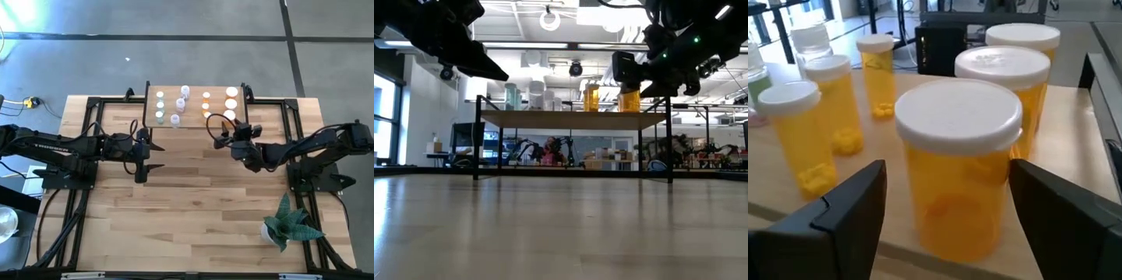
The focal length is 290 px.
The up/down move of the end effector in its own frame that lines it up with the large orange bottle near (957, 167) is one centimetre up.
